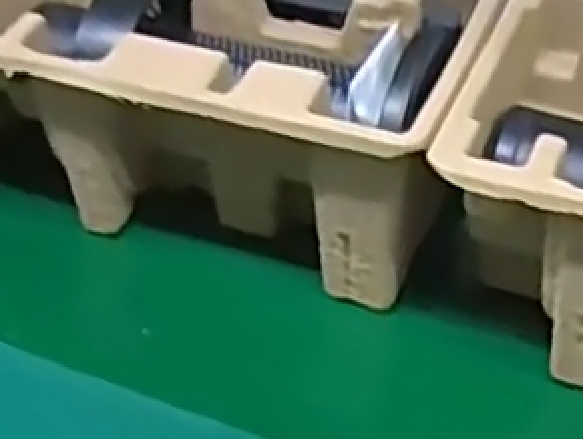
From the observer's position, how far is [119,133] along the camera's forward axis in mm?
520

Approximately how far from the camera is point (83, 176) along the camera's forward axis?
53.3 centimetres

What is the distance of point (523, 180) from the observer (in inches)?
16.54

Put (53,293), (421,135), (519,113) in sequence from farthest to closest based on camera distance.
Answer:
(53,293) > (519,113) > (421,135)

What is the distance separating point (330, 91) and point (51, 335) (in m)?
0.233

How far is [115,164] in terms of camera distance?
1.741 ft

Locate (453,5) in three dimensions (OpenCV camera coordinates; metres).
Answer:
(0.073, -0.096, 0.524)

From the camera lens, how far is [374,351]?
0.543 meters

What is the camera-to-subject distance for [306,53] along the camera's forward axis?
0.539m

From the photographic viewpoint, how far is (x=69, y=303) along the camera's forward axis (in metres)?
0.605

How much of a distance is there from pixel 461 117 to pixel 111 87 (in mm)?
141

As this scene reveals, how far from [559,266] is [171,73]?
0.169m

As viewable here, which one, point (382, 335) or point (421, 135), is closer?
point (421, 135)

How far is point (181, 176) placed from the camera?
543 mm

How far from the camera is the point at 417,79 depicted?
47.4 centimetres

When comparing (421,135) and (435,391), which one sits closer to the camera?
(421,135)

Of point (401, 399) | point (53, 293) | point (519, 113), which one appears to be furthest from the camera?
point (53, 293)

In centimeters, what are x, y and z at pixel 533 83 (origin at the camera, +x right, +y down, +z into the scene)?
(10.6, -6.0, 51.3)

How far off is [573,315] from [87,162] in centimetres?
22.2

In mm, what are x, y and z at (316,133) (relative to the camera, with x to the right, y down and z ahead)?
(9, -33, 443)

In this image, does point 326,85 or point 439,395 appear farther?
point 439,395

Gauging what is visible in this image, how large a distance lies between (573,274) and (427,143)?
0.075 meters

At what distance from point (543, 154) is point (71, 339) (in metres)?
0.288
